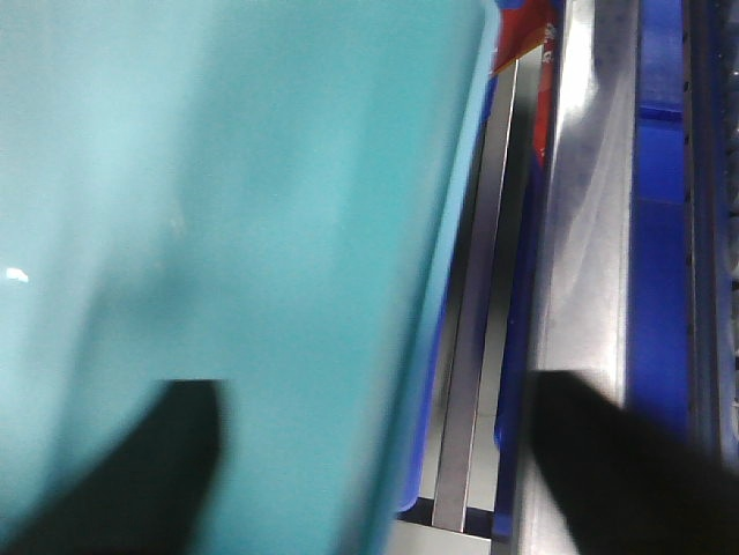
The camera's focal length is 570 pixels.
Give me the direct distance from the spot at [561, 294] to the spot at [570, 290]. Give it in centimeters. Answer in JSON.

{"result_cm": 0.4}

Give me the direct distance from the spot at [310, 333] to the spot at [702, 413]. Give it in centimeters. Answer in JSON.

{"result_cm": 16.9}

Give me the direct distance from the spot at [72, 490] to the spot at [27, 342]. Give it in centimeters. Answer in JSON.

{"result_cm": 15.3}

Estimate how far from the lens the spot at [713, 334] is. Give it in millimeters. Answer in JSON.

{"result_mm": 247}

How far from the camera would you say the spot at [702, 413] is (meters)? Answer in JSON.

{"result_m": 0.242}

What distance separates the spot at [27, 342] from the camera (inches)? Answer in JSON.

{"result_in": 8.1}

